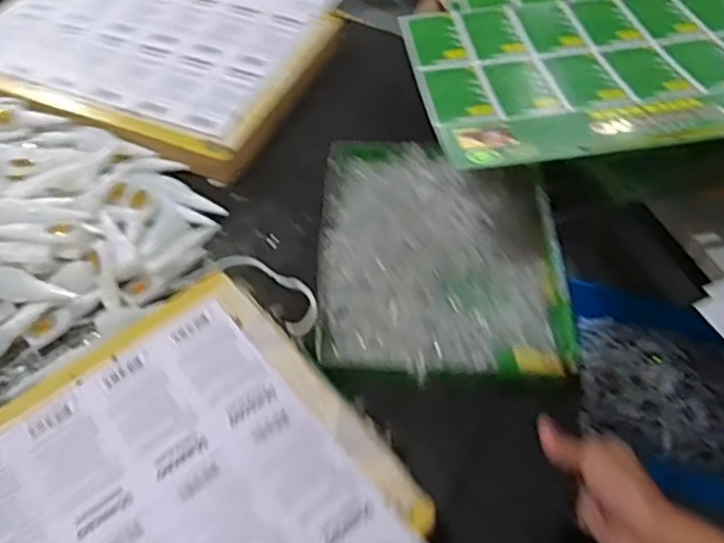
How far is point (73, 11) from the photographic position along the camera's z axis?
836mm

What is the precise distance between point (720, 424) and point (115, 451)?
1.186m

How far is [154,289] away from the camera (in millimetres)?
616

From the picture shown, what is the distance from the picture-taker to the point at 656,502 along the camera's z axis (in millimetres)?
466

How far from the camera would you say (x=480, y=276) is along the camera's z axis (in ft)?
2.044

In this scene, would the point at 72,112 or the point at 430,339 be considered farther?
the point at 72,112

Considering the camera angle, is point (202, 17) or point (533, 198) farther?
point (202, 17)

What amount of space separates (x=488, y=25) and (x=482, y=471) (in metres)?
0.475

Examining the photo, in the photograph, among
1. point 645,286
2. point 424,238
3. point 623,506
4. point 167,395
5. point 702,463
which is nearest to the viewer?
point 623,506

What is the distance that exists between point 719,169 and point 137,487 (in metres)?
0.573

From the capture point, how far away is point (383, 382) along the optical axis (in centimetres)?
55.0

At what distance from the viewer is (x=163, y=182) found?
2.249ft

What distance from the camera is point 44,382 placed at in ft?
1.771

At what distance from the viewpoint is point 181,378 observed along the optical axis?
530 mm

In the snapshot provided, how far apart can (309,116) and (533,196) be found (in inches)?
10.93

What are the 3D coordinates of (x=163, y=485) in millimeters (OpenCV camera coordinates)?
(-140, 151, 482)

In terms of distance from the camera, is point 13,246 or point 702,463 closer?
point 13,246

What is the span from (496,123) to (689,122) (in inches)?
6.25

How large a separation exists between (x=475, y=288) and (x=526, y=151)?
0.135m

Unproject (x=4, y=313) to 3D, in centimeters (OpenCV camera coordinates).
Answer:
(-31.4, 3.6, 59.0)

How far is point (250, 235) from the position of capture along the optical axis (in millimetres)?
658

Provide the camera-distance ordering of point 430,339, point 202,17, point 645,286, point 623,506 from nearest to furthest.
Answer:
point 623,506 < point 430,339 < point 202,17 < point 645,286

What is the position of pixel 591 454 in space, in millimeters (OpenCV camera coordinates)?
(167, 132, 499)
